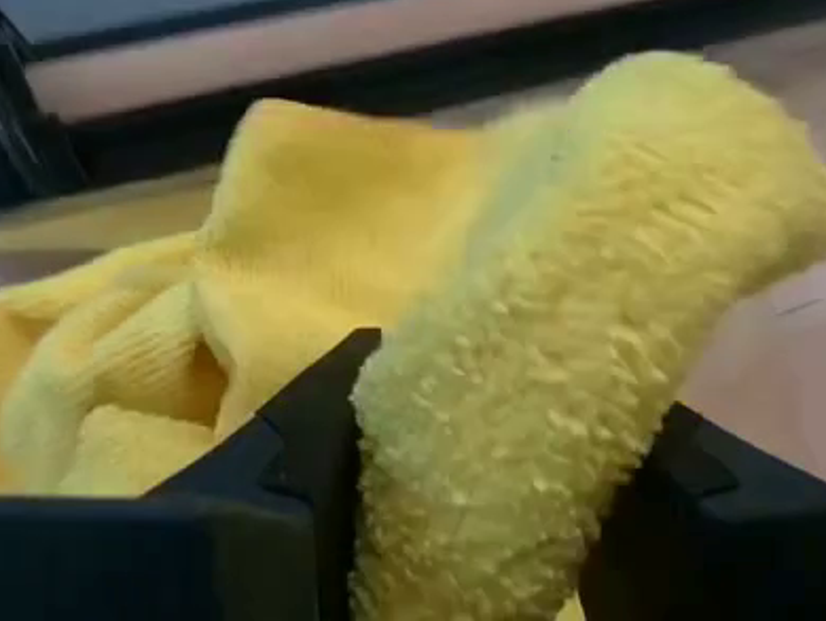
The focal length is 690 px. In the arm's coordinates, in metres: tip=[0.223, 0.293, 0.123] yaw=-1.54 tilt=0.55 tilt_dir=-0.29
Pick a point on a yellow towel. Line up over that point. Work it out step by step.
Yellow towel: at (566, 282)
Spot straight below the gripper: (363, 365)
Error right in the picture ≈ -0.001 m
Error up in the picture ≈ 0.008 m
Picture right, in the arm's axes = (cos(yaw), sin(yaw)) = (cos(-1.54), sin(-1.54)) = (0.031, -1.000)
Picture up, in the arm's axes = (-sin(yaw), cos(yaw)) = (1.000, 0.031)
Move = error right × picture right + error up × picture up = -0.001 × (0.031, -1.000) + 0.008 × (1.000, 0.031) = (0.008, 0.001) m
New position = tip + move = (0.223, 0.293) + (0.008, 0.001) = (0.231, 0.294) m
Distance to move = √(0.008² + 0.001²) = 0.008 m
Lined up to begin with (within 0.02 m)? 0.008 < 0.02, so yes
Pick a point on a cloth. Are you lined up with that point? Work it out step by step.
Cloth: at (142, 369)
Spot straight below the gripper: (363, 365)
Error right in the picture ≈ -0.054 m
Error up in the picture ≈ 0.000 m
Picture right, in the arm's axes = (cos(yaw), sin(yaw)) = (cos(-1.54), sin(-1.54)) = (0.031, -1.000)
Picture up, in the arm's axes = (-sin(yaw), cos(yaw)) = (1.000, 0.031)
Move = error right × picture right + error up × picture up = -0.054 × (0.031, -1.000) + 0.000 × (1.000, 0.031) = (-0.002, 0.054) m
New position = tip + move = (0.223, 0.293) + (-0.002, 0.054) = (0.221, 0.347) m
Distance to move = √((-0.002)² + 0.054²) = 0.054 m
Lined up (within 0.02 m)? 0.054 ≥ 0.02, so no
